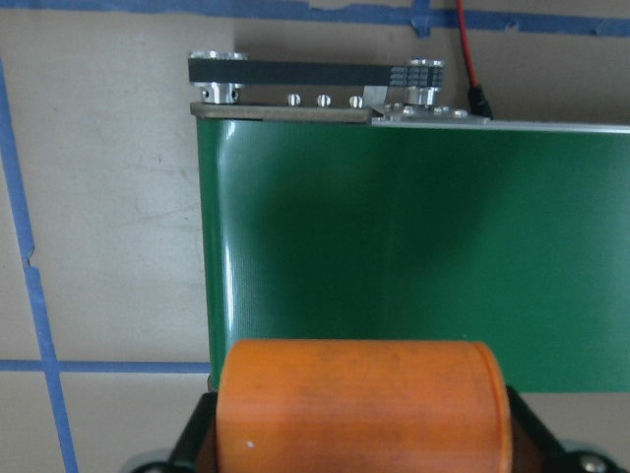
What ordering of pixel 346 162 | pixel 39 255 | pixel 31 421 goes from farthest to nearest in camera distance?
pixel 31 421, pixel 39 255, pixel 346 162

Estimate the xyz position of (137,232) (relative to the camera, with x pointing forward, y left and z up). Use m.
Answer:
(0.260, 0.103, 0.004)

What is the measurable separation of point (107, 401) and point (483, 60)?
0.999 ft

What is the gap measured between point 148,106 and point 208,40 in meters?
0.05

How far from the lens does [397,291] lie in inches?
8.42

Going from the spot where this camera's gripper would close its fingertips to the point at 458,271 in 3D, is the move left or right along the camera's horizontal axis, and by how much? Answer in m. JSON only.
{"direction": "right", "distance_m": 0.053}

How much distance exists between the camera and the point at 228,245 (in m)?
0.20

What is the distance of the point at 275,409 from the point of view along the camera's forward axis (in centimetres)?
12.7

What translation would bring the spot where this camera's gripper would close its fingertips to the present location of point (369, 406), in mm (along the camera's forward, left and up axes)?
(-34, -2, 11)

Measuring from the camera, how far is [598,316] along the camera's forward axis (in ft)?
0.73

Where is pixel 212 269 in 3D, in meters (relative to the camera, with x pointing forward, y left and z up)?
(0.211, 0.049, -0.014)

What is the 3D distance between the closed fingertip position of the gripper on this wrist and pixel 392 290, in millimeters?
67

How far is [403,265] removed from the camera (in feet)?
0.69

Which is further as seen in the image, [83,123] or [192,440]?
[83,123]

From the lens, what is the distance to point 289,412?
0.13 metres

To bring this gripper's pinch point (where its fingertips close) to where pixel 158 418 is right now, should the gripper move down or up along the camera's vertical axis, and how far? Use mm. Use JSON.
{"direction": "down", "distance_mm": 62}

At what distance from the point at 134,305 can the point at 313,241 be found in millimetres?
135

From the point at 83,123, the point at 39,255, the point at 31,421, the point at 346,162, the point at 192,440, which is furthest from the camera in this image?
the point at 31,421

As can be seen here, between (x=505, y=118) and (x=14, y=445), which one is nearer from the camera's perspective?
(x=505, y=118)

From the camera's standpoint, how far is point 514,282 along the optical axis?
21.5 centimetres

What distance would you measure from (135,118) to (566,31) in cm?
22.8

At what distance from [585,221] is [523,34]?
10.2cm

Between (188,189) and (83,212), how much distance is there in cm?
6.0

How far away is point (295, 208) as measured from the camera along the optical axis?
0.656 ft

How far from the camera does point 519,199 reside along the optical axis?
7.94 inches

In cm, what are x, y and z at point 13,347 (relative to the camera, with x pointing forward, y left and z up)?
(28.0, 18.8, -6.7)

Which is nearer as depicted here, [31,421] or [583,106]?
[583,106]
